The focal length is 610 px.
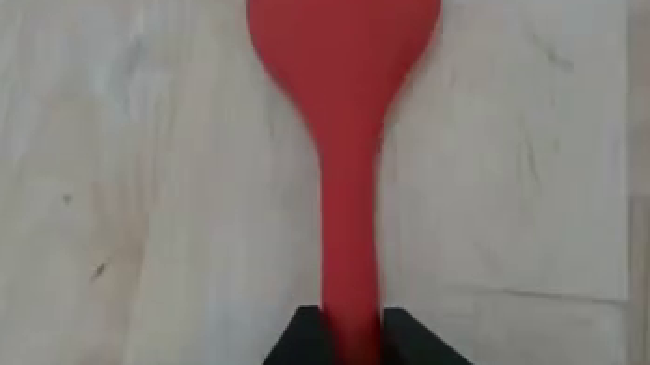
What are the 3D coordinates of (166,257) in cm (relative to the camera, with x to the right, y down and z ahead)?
(-3.2, 1.5, 12.0)

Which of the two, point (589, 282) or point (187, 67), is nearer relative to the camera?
point (589, 282)

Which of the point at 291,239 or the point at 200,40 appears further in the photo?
the point at 200,40

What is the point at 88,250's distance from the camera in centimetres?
12.2

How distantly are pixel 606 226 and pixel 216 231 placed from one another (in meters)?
0.073

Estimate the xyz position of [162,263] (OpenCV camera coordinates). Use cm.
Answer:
(-3.3, 1.6, 11.9)

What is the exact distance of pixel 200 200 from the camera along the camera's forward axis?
123 millimetres

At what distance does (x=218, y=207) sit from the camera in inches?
4.81

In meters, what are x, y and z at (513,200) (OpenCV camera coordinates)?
(0.035, 0.003, 0.115)

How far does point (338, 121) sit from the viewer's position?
11.9 centimetres

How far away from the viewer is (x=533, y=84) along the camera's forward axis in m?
0.123

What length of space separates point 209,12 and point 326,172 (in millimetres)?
52

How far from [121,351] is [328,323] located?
0.042 meters

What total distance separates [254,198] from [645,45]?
83 millimetres

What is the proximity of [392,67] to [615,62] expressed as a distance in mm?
44

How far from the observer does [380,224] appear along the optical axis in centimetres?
11.6

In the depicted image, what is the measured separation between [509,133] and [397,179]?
0.92 inches

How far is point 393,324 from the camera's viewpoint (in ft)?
0.314

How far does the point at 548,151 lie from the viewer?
117 millimetres

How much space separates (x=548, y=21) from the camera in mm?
127

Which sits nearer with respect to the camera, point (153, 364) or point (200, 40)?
point (153, 364)
